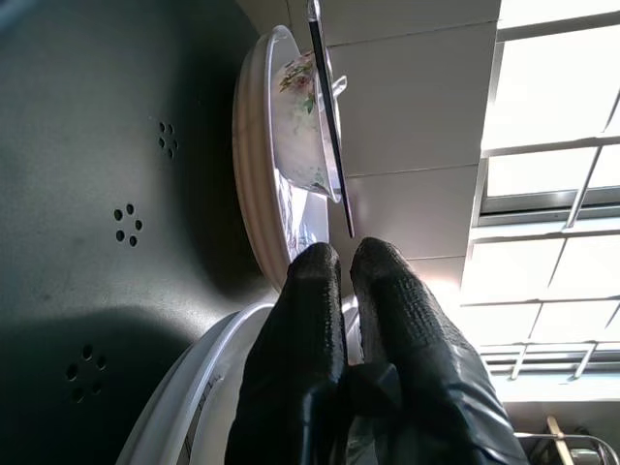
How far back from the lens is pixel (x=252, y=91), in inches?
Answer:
9.1 inches
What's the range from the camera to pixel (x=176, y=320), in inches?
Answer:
6.7 inches
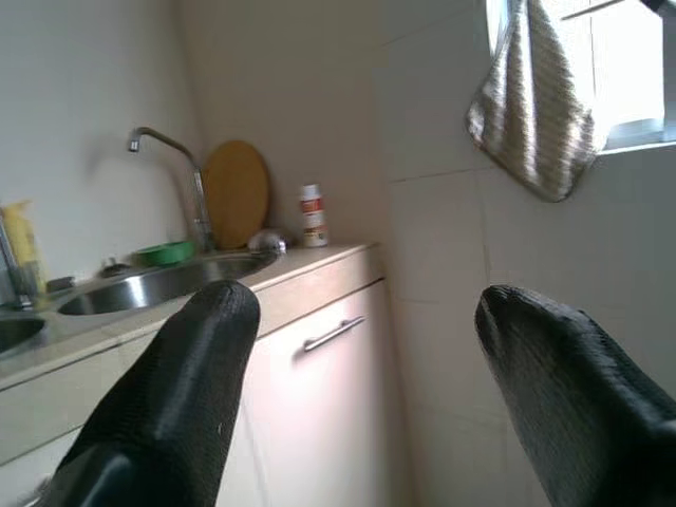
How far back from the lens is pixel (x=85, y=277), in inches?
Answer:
39.3 inches
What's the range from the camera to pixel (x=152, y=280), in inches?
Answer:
39.3 inches
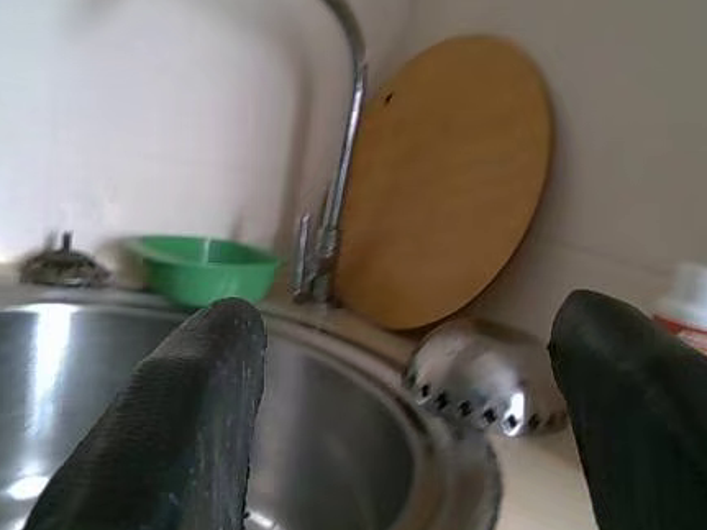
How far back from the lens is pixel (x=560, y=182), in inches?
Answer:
20.7 inches
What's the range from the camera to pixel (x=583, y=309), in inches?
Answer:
3.8 inches
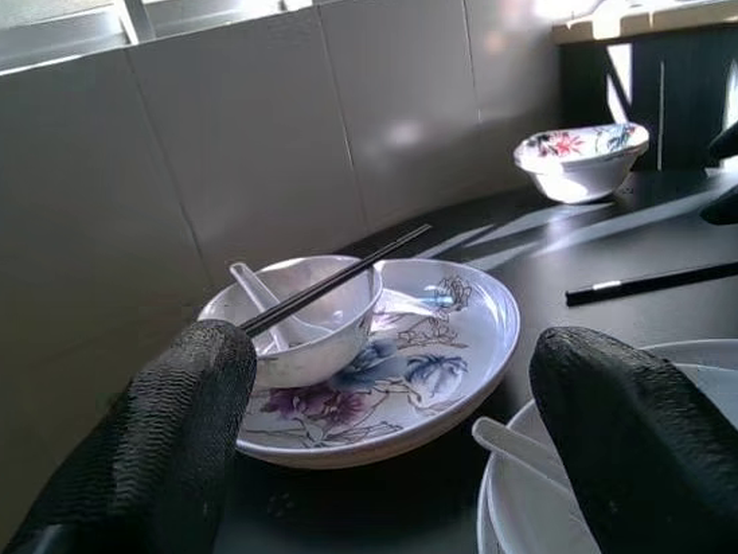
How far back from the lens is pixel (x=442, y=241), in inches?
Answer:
22.8 inches
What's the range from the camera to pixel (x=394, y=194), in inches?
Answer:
25.8 inches
